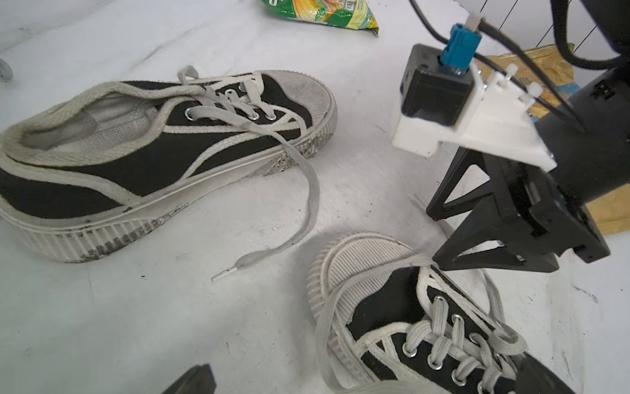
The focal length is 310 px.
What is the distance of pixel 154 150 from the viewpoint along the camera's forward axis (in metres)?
0.194

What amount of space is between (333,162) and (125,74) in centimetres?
20.2

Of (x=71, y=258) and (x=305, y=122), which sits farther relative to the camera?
(x=305, y=122)

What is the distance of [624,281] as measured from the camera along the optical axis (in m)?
0.282

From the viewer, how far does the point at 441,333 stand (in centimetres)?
17.0

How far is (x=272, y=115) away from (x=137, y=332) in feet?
0.543

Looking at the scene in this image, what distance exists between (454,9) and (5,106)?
60.3cm

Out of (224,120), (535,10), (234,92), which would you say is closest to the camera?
(224,120)

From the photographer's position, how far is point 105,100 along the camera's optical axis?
20.9cm

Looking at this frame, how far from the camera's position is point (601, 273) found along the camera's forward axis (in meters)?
0.282

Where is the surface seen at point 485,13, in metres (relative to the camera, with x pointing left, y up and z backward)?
(-0.335, 0.336, -0.571)

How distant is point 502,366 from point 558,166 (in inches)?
4.46

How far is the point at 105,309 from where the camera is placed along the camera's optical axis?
0.656ft

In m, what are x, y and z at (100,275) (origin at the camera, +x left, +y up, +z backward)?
(0.134, -0.047, -0.209)

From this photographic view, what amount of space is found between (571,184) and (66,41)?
41.4cm

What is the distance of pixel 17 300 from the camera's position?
0.195 metres

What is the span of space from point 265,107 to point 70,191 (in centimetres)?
13.4

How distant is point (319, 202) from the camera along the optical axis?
0.266m

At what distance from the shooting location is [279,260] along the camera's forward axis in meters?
0.233

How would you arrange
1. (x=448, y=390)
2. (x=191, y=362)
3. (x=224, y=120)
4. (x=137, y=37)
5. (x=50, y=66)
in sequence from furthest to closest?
(x=137, y=37), (x=50, y=66), (x=224, y=120), (x=191, y=362), (x=448, y=390)

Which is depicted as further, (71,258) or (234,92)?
(234,92)

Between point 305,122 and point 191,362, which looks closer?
point 191,362

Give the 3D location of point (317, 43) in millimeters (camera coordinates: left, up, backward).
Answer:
(-6, 178, -384)
